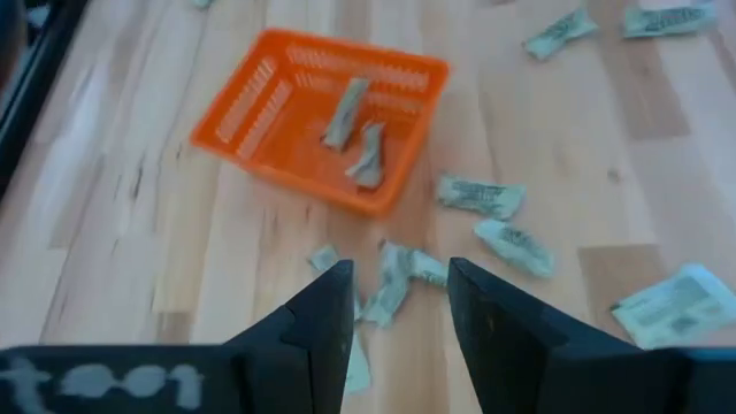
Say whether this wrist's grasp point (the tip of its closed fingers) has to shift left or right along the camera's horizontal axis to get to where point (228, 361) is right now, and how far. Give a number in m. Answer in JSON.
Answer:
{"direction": "left", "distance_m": 0.023}

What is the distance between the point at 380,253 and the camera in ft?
0.85

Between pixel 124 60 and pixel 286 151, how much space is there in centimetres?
24.5

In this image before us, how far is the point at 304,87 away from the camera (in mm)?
320

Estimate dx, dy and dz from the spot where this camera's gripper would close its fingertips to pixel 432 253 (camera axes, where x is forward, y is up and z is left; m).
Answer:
(0.143, -0.010, -0.032)

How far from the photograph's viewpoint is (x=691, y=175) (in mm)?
240

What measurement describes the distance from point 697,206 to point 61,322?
1.506 ft

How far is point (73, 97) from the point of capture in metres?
0.39

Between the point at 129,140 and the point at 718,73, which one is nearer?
the point at 718,73

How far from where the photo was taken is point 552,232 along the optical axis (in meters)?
0.24

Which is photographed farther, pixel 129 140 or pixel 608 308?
pixel 129 140

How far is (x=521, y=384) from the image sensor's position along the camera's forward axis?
67 millimetres

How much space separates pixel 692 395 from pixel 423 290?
0.692ft

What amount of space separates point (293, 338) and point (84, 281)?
32.4 cm

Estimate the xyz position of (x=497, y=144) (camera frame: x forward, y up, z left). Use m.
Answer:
(0.276, 0.049, -0.094)

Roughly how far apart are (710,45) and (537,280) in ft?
0.74

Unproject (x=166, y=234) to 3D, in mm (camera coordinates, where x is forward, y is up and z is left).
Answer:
(300, -19, 166)

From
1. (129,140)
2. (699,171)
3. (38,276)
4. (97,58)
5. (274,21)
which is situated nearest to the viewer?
(699,171)

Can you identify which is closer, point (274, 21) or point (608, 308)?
point (608, 308)

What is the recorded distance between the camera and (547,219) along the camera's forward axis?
24.7cm

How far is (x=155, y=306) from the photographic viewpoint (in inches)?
10.88

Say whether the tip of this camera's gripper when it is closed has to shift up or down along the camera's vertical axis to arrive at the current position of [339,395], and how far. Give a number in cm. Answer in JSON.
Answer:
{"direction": "down", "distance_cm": 2.3}

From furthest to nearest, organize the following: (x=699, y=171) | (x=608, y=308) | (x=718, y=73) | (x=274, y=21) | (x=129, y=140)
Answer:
1. (x=274, y=21)
2. (x=129, y=140)
3. (x=718, y=73)
4. (x=699, y=171)
5. (x=608, y=308)

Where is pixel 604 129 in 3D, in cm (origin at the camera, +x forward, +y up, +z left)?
(26.4, 5.8, -16.7)

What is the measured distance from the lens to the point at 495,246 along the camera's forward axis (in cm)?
23.7

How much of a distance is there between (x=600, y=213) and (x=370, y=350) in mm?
174

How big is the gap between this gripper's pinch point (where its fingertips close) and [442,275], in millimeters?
131
